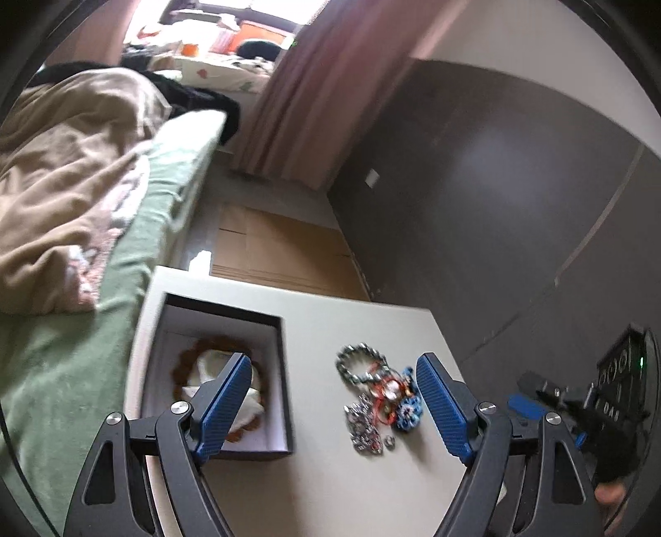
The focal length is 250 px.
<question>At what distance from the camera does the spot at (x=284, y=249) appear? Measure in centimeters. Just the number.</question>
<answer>110.7</answer>
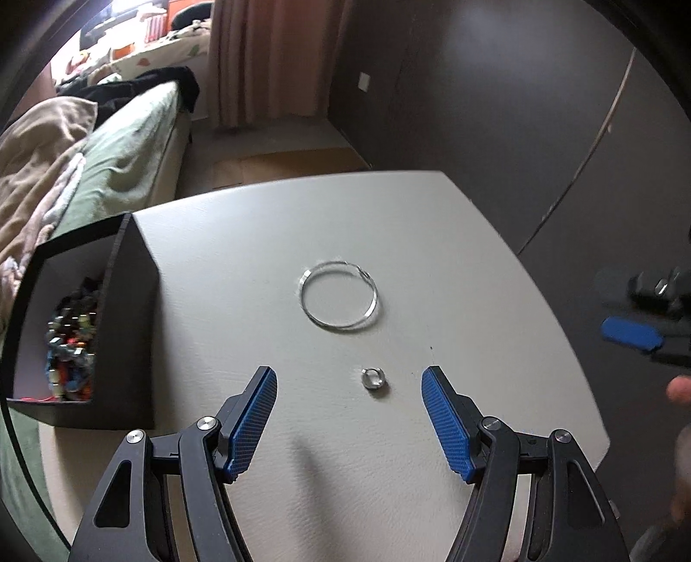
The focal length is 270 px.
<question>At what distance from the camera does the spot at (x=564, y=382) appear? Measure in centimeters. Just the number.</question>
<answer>15.7</answer>
